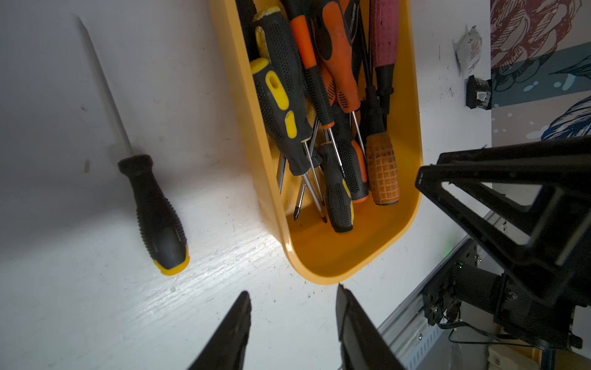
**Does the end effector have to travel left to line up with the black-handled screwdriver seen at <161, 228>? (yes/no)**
yes

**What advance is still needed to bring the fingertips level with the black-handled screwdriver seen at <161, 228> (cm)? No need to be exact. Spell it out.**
four centimetres

